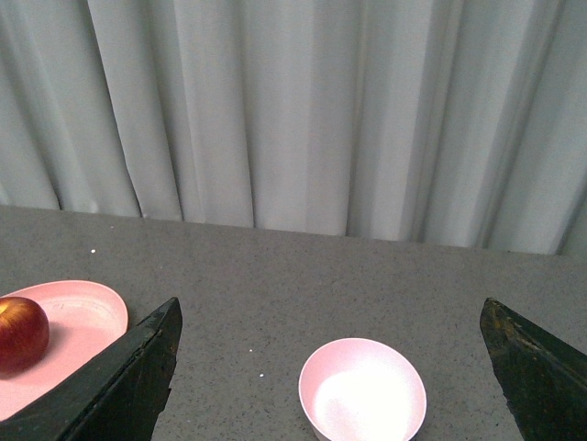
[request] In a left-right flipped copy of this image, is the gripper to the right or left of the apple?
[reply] left
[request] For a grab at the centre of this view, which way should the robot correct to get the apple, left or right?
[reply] left
